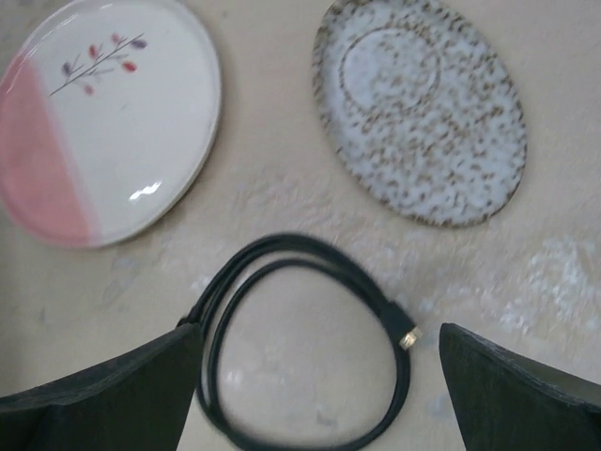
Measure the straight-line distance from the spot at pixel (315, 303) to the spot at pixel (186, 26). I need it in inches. 9.1
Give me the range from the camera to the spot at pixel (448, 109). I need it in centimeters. 25.3
